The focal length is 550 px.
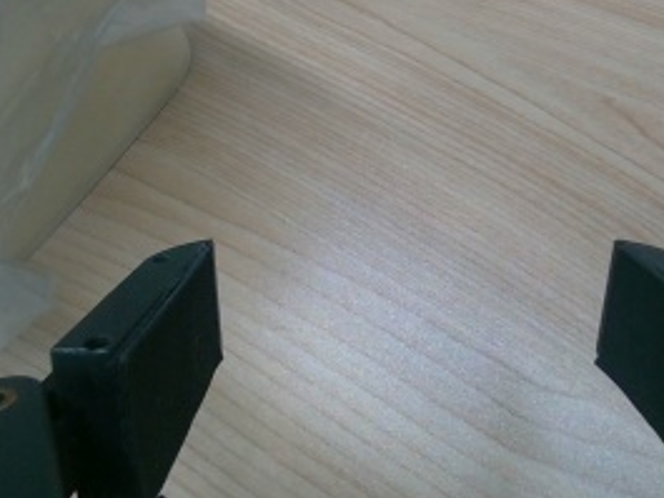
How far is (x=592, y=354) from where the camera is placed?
0.493 ft

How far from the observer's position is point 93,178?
19.1 cm

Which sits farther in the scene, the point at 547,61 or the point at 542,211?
the point at 547,61

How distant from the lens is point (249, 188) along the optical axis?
183mm

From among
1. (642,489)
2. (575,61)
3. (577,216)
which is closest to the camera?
(642,489)

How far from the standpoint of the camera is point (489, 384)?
0.151 meters

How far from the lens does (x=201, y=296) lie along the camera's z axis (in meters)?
0.093

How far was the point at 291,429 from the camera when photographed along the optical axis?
0.503 feet

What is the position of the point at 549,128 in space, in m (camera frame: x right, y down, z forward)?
(0.073, -0.040, 0.178)

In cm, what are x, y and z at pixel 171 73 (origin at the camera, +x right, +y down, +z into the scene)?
(-5.7, -6.3, 19.6)

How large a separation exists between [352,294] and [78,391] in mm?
105

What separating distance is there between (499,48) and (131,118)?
13.3 centimetres

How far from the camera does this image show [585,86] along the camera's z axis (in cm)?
18.2

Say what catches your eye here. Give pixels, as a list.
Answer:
- bin (23, 126)

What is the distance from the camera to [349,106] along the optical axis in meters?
0.191

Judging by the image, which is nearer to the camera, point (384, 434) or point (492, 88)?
point (384, 434)

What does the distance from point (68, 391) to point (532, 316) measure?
0.126m
